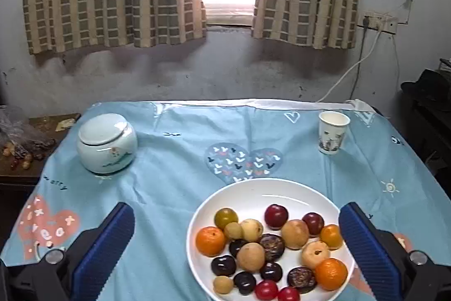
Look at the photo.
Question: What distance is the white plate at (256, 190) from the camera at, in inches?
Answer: Roughly 17.4in.

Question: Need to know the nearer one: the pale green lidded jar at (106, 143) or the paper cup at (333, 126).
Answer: Going with the pale green lidded jar.

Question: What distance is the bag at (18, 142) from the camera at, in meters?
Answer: I'd estimate 0.801m.

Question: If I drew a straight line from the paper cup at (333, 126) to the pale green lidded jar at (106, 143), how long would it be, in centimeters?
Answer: Around 46.6cm, point to point.

